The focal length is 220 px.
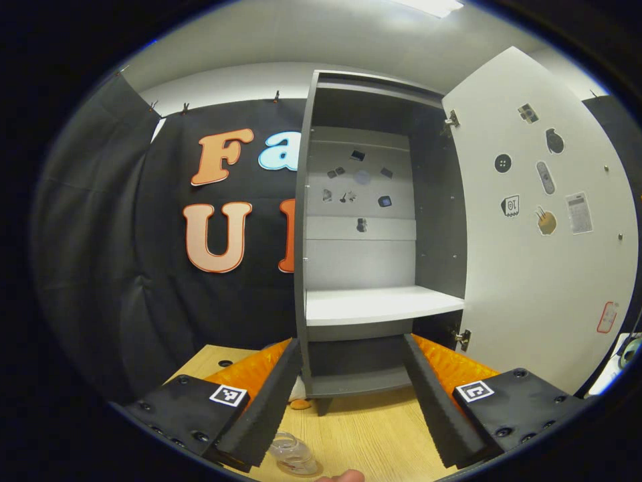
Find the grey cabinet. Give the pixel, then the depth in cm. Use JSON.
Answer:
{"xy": [362, 268], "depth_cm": 64.8}

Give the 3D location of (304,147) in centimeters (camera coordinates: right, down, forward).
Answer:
(-3.4, -19.3, 35.7)

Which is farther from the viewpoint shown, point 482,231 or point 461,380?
point 482,231

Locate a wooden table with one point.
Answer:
[368,435]

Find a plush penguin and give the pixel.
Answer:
(300, 403)

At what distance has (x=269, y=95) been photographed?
93.4 cm

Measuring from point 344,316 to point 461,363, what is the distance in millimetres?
281

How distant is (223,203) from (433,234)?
808mm

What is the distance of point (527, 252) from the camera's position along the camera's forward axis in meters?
0.22

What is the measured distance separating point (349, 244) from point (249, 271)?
0.43 metres

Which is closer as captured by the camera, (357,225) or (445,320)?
(445,320)

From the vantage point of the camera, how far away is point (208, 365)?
1.924 feet

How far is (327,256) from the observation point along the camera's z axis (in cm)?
64.1

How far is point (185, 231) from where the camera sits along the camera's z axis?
0.82 metres

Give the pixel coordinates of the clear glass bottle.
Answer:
[291, 455]

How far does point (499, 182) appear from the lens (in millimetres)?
287

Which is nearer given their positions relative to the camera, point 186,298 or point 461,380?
point 461,380

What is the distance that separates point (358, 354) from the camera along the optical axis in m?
0.52

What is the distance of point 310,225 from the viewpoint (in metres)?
0.64

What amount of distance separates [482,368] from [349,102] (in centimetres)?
66.9

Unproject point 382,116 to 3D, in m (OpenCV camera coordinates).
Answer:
(0.182, -0.457, 0.561)
